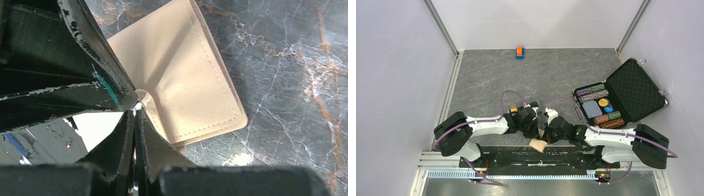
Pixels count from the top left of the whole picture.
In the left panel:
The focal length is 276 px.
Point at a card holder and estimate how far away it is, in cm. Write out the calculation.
Pixel: (187, 70)
Endpoints: (148, 14), (214, 136)
Size in the image = sqrt((214 - 148)**2 + (136 - 14)**2) = 139 px
Real size ~ 7.7 cm
Distance = focal length * real size / size in the image = 276 * 7.7 / 139 = 15.3 cm
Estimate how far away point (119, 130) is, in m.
0.11
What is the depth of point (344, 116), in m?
0.13
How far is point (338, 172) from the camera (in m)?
0.14
